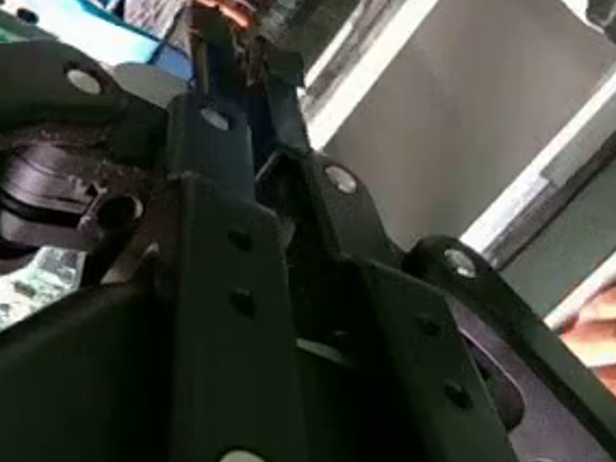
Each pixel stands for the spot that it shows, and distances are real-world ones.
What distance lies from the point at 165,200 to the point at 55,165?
0.61 inches

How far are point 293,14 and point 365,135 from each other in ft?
0.444

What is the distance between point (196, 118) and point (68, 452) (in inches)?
2.48

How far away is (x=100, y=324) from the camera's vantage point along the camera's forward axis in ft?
0.272

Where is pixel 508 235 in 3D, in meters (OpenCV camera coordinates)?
(0.043, 0.000, 0.197)

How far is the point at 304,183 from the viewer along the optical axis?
5.01 inches

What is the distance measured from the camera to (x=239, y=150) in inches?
4.74

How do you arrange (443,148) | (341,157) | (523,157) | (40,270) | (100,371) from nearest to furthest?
(100,371), (523,157), (443,148), (341,157), (40,270)

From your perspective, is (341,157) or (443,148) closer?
(443,148)

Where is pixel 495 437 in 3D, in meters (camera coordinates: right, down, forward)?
(0.017, 0.019, 0.087)

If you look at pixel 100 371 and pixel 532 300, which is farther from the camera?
pixel 532 300

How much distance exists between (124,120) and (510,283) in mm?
113

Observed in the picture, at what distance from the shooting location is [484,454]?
8.4 cm

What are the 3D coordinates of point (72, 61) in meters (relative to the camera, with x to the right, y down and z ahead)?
(-0.031, -0.022, 0.109)

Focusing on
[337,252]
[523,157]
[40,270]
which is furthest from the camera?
[40,270]

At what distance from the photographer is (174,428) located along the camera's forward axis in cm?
6.7

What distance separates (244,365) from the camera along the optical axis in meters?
0.077

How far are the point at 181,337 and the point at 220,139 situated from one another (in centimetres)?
5.0

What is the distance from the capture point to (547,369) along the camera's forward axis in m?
0.114

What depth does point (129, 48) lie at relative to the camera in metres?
0.152

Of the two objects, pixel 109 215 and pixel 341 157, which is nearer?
pixel 109 215

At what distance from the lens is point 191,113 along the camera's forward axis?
0.404 feet
